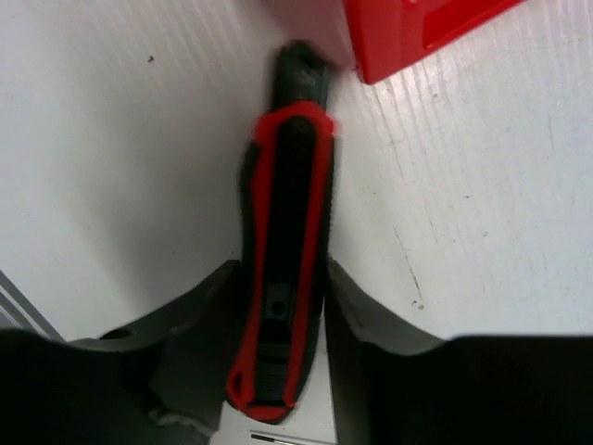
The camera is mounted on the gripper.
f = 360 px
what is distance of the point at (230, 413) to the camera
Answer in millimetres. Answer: approximately 184 millimetres
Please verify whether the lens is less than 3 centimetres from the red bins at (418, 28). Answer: no
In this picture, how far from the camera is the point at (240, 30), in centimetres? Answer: approximately 11.2 centimetres
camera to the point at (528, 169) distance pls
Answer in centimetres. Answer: approximately 13.2 centimetres
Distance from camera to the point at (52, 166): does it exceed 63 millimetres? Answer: yes
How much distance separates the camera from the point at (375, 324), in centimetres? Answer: approximately 8.2 centimetres
